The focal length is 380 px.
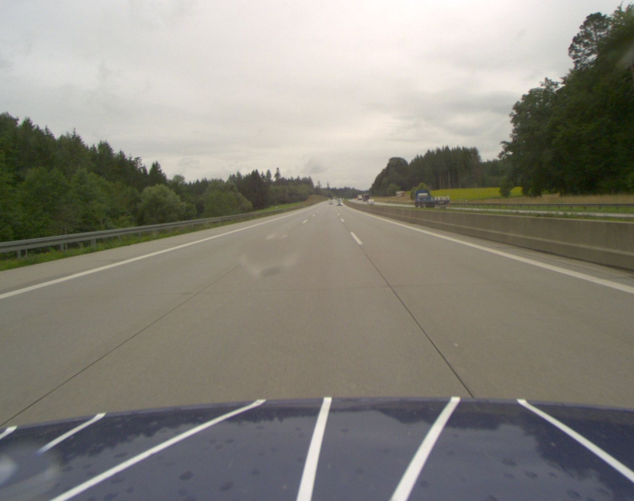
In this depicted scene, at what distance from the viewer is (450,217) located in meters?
19.4

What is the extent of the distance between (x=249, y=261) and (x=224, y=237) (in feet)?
33.4

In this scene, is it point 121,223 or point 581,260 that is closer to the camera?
point 581,260

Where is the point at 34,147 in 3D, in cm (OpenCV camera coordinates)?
(-5063, -1875, 6788)

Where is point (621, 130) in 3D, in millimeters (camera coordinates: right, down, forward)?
(49037, -19345, 57362)

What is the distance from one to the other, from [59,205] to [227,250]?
44723 mm

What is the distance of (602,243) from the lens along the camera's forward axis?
27.5 feet

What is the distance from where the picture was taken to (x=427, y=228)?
21.5 m

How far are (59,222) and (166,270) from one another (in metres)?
47.4

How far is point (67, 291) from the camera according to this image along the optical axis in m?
8.51

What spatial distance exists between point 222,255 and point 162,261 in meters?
1.92

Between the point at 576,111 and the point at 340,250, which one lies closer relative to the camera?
the point at 340,250

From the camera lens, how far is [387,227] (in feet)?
77.8

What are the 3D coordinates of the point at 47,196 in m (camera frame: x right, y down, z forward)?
(-33.61, -6.92, 48.08)

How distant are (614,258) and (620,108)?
2823 inches

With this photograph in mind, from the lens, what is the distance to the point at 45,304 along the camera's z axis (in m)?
7.40

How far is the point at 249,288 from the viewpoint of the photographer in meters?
7.90

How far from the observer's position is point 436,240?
15026 millimetres

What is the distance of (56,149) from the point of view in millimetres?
79389

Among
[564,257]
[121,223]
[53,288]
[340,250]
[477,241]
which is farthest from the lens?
[121,223]

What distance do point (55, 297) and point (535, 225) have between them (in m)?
12.4

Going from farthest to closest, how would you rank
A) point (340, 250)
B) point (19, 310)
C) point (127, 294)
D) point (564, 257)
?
point (340, 250) → point (564, 257) → point (127, 294) → point (19, 310)

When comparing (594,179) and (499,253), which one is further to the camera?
(594,179)
